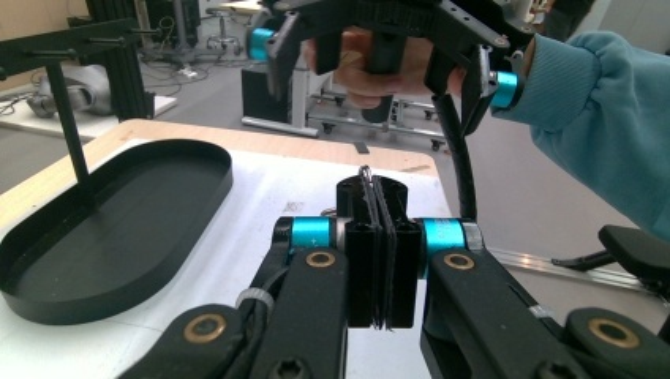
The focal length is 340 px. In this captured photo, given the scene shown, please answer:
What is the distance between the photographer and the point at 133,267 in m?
0.336

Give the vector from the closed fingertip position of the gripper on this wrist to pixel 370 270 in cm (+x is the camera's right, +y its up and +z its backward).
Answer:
(-0.1, -1.2, 3.3)

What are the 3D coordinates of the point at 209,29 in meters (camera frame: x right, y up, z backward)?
(-1.486, 1.898, -4.030)

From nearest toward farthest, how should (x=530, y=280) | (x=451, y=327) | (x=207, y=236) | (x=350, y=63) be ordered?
(x=451, y=327) < (x=350, y=63) < (x=207, y=236) < (x=530, y=280)

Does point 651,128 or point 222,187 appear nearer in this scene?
point 651,128

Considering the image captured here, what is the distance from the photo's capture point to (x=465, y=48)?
179 mm

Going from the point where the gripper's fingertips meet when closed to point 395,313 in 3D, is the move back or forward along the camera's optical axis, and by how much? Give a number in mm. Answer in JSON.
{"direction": "back", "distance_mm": 31}

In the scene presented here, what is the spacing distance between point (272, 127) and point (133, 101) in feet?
2.670

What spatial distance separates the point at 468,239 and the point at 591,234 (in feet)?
6.557

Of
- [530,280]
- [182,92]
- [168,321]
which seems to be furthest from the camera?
[182,92]

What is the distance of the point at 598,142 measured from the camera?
9.98 inches

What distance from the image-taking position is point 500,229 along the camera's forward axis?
1.608 metres

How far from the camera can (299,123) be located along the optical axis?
224.5 centimetres

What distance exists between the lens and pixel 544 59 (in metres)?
0.233

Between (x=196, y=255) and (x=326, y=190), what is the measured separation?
0.658 ft

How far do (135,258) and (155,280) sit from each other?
59 mm

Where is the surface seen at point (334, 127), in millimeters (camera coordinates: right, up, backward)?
(-6, 428, -2350)

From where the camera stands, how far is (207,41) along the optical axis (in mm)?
3807

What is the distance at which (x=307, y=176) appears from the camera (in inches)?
20.52

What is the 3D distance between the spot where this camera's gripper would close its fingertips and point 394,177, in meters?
0.450

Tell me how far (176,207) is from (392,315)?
1.302 ft

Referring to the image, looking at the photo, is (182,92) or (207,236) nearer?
(207,236)

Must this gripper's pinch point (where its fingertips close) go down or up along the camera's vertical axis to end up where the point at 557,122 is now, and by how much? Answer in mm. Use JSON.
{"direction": "up", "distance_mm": 58}

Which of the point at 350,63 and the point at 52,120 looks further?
the point at 52,120

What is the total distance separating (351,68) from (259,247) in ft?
0.752

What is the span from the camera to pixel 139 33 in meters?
0.401

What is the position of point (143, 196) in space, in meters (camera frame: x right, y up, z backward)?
(-0.243, -0.009, -0.432)
